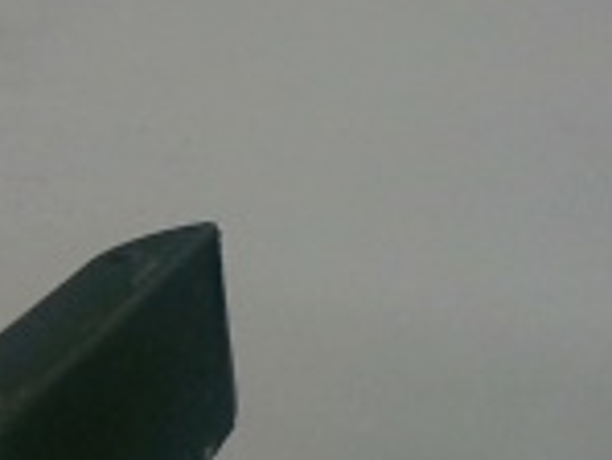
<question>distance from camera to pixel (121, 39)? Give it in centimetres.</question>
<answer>31.3 centimetres.</answer>
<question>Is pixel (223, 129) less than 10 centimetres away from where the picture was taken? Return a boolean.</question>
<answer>False</answer>
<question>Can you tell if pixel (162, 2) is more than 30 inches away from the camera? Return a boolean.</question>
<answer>False</answer>
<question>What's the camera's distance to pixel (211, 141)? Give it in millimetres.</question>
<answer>269 millimetres.</answer>
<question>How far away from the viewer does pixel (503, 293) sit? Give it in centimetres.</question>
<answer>20.6 centimetres.</answer>
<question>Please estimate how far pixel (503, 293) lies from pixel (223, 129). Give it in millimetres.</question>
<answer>104 millimetres.</answer>
